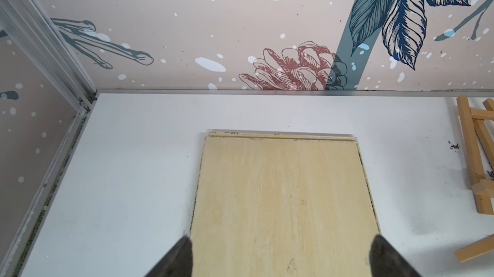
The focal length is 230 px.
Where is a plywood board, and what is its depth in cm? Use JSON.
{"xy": [285, 228], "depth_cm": 35.5}
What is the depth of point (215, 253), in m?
0.326
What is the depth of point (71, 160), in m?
0.394
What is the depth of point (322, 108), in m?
0.532
